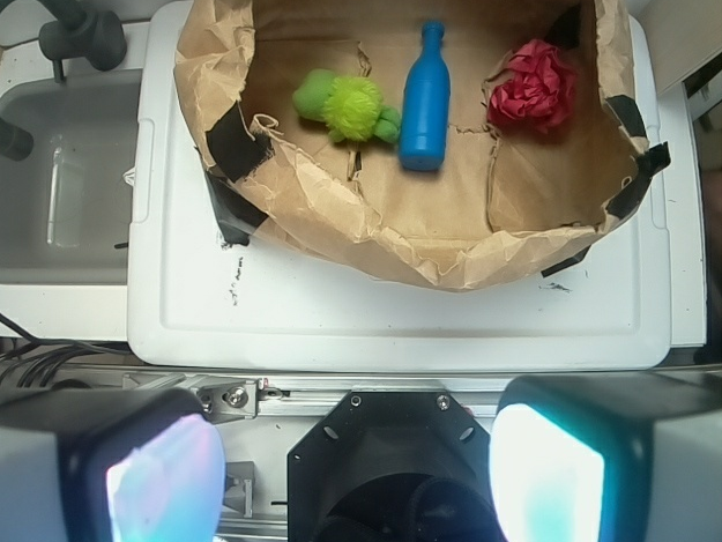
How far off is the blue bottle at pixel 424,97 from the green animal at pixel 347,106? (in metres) approx 0.058 m
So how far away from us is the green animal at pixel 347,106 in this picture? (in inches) I'd estimate 9.7 in.
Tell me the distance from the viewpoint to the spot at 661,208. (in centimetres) It's 29.6 cm away.
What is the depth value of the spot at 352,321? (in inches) Around 11.1 in.
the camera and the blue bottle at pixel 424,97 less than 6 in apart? No.
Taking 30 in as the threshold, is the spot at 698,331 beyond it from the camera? No.
